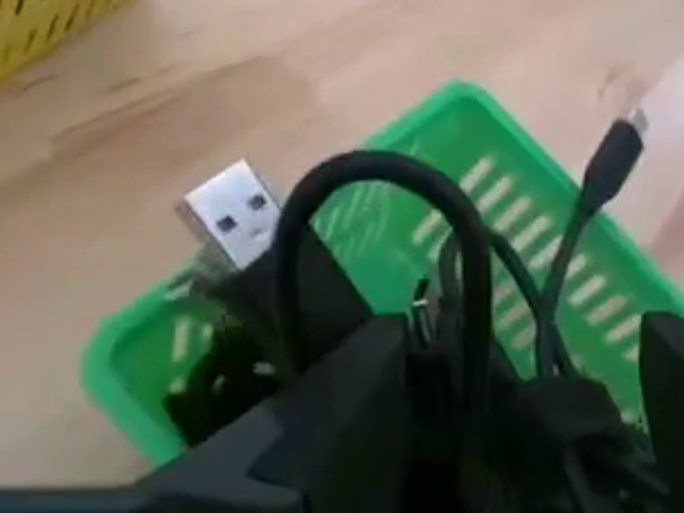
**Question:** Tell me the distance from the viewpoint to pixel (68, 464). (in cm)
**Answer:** About 17.1 centimeters

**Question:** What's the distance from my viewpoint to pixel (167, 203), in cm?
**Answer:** About 20.5 centimeters

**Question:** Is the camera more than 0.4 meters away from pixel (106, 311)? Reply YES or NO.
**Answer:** NO

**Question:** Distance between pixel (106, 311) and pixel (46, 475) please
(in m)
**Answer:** About 0.039 meters

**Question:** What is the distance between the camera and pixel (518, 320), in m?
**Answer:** About 0.200 meters

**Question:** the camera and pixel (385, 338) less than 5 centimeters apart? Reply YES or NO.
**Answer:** NO

